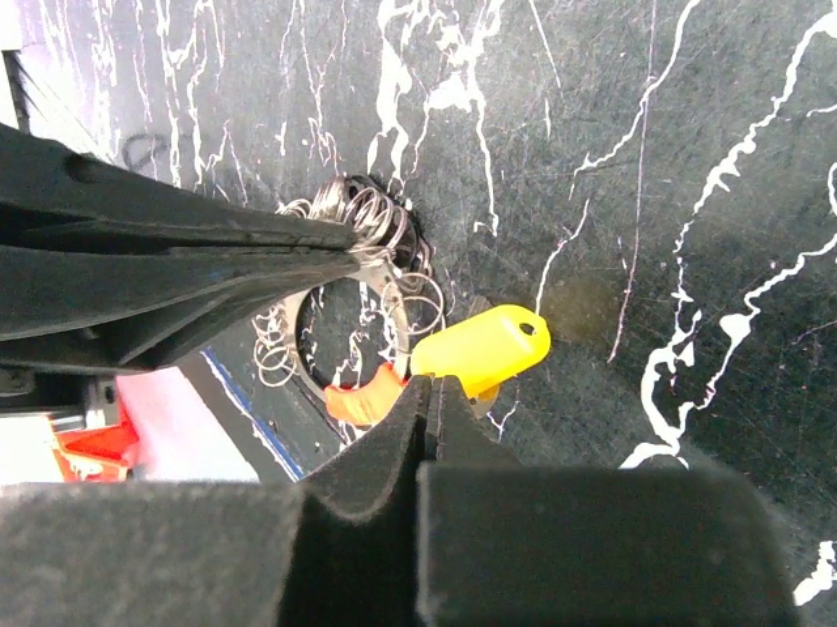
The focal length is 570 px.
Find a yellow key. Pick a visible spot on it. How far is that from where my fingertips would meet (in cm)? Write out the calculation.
Where the fingertips would meet: pixel (432, 386), depth ≈ 14.9 cm
Yellow key: pixel (495, 345), depth ≈ 16.6 cm
Ahead = object depth - fingertip depth = 16.6 - 14.9 = 1.7 cm
Right of the fingertips ≈ 1.7 cm
Down from the fingertips ≈ -1.0 cm
Straight-line distance = sqrt(ahead^2 + right^2 + down^2) = sqrt(1.7^2 + 1.7^2 + (-1.0)^2) = 2.6 cm
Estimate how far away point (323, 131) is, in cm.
23.9
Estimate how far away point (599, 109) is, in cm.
14.9
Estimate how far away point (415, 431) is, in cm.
10.0
